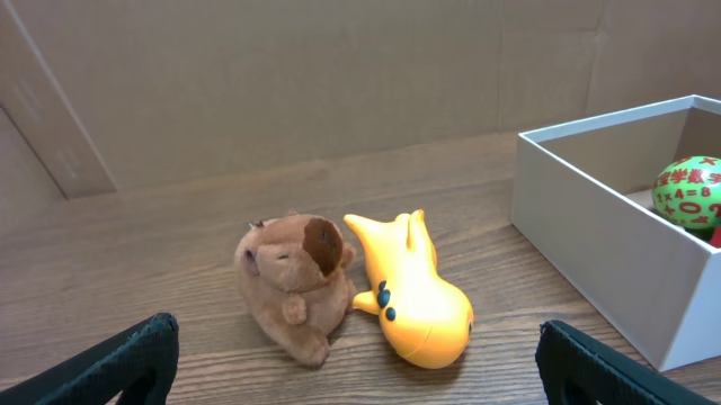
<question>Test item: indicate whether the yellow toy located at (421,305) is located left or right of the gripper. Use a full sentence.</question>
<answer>In this image, the yellow toy located at (421,305) sits on the gripper's right.</answer>
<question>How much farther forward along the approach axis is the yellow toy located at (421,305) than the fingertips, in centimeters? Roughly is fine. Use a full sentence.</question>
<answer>The forward distance from the fingertips along the gripper's pointing direction to the yellow toy located at (421,305) is 11 cm.</answer>
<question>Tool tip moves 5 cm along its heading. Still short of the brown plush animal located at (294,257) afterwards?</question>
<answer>yes</answer>
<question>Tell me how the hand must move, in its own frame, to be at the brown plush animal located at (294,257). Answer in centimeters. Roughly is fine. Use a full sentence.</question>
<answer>Measured from the fingertips in the tool frame, the brown plush animal located at (294,257) lies 4 cm left, 7 cm down and 13 cm forward.</answer>
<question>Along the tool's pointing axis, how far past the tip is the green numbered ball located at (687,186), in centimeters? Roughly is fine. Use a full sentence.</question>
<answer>Moving straight along its axis, the tool tip reaches the level of the green numbered ball located at (687,186) after 22 cm.</answer>
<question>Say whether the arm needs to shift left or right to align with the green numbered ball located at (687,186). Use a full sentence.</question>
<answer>In the photo, the green numbered ball located at (687,186) is found to the right of the gripper.</answer>
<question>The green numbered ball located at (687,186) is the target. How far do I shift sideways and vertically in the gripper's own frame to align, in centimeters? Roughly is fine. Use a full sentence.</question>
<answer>The sideways and vertical offset from the gripper's axis to the green numbered ball located at (687,186) is 28 cm right and 5 cm down.</answer>
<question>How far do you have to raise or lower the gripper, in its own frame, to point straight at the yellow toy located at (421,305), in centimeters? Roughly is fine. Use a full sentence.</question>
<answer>In the tool frame, the vertical correction needed to align with the yellow toy located at (421,305) is 9 cm down.</answer>
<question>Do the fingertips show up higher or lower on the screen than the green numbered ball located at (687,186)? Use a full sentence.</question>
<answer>In the picture, the fingertips appear lower than the green numbered ball located at (687,186).</answer>
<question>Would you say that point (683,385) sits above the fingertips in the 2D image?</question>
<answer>No.</answer>
